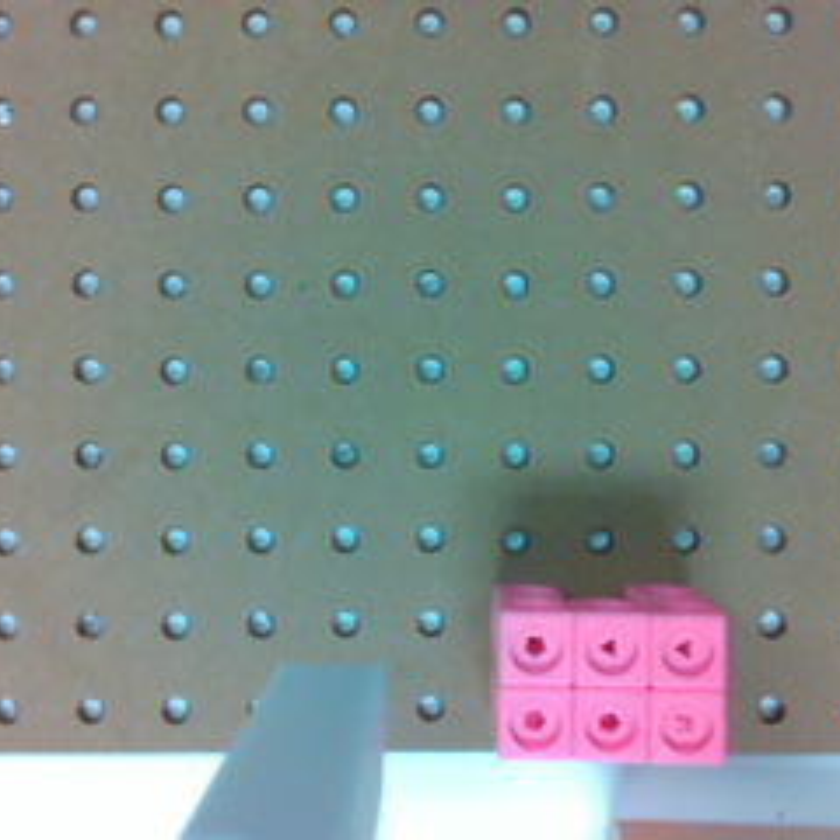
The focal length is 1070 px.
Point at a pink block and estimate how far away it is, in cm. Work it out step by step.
Location: (687, 719)
Endpoints: (652, 726), (726, 726)
Span in the image = 726 - 652 = 74 px
Real span: about 1.8 cm
Depth = focal length * real span / span in the image = 1070 * 1.8 / 74 = 26.0 cm
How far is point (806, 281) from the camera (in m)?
0.311
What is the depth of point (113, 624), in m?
0.312
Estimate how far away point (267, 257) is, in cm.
31.1
